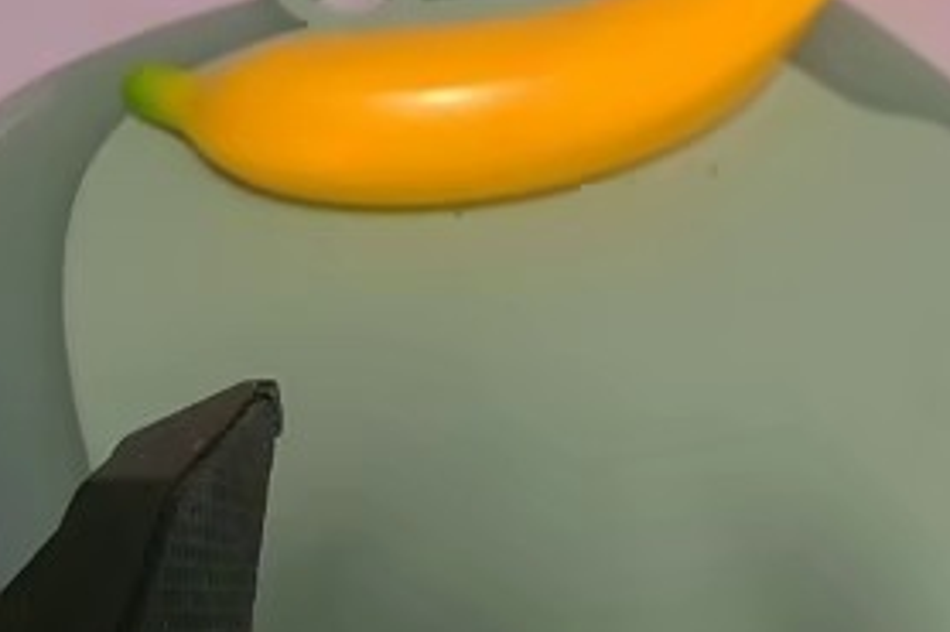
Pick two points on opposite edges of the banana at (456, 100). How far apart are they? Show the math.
True size ≈ 13.6 cm
Endpoints: (213, 163), (819, 8)
Size in the image = √((819 - 213)² + (163 - 8)²) = 626 px
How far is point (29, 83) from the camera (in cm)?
29.0
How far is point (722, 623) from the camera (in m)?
0.204
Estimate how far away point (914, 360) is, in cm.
24.4
